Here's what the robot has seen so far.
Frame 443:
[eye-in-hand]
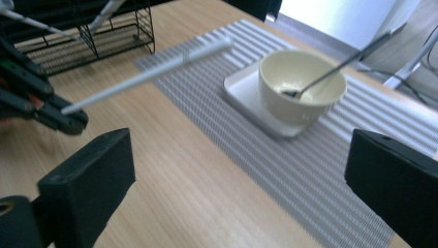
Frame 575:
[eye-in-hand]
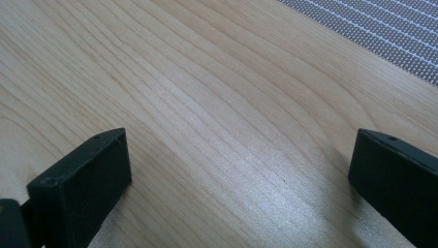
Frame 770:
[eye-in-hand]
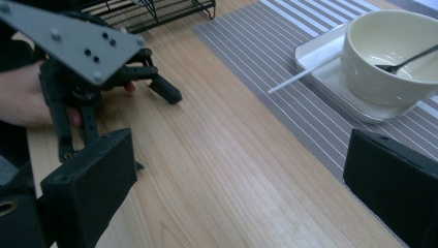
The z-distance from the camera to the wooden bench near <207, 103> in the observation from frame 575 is 11.3cm.
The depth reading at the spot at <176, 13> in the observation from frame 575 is 14.2cm.
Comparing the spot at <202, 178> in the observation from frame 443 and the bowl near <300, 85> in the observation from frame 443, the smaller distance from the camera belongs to the spot at <202, 178> in the observation from frame 443.
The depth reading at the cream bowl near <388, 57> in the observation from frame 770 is 28.9cm.
